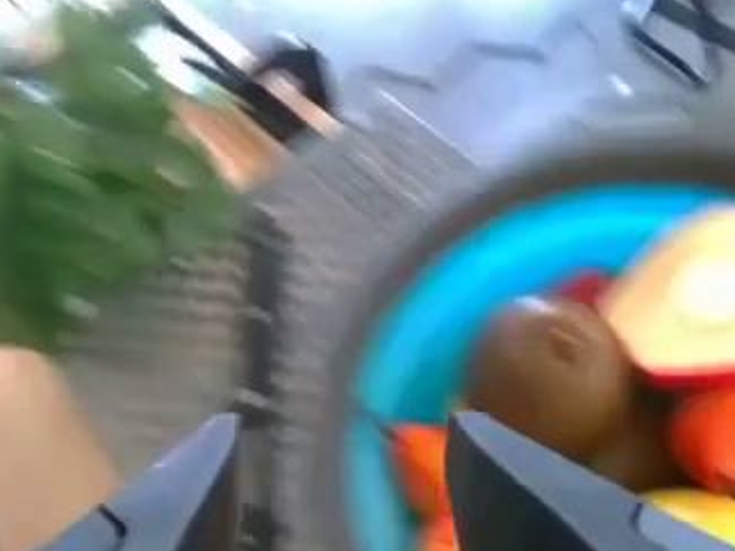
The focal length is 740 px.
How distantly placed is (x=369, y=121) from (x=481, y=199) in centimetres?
14.5

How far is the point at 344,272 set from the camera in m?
0.330

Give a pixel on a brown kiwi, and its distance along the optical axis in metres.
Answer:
(542, 367), 0.217 metres

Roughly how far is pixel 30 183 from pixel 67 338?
0.072 meters

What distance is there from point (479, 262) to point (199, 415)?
0.131m

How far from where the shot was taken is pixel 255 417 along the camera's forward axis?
290mm

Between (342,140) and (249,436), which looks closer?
(249,436)

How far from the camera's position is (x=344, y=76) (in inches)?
74.63

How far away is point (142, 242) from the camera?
1.055 feet

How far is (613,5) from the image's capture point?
192.9 cm

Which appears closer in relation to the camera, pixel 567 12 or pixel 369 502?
pixel 369 502

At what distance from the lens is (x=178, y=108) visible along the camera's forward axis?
1.075 feet

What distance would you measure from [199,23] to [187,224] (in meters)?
0.390

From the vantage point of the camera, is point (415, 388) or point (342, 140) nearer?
point (415, 388)

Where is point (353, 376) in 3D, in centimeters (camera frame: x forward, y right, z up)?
(22.3, -0.5, -3.1)

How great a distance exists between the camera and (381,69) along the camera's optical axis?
1.895 m

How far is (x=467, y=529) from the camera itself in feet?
0.314

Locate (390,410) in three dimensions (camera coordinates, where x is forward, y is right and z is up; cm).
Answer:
(23.0, 0.6, -4.2)
